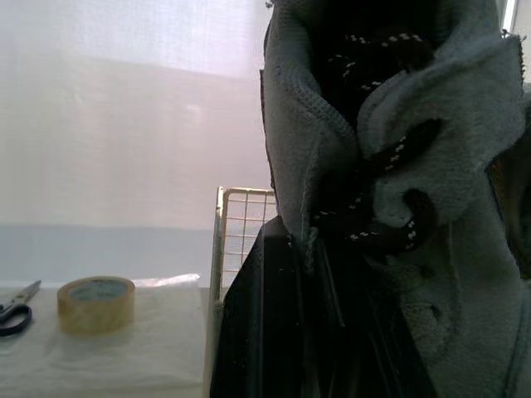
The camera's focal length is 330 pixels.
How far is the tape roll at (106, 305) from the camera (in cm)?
44.7
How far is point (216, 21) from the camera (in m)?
0.599
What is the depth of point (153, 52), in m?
0.598
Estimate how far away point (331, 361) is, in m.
0.062
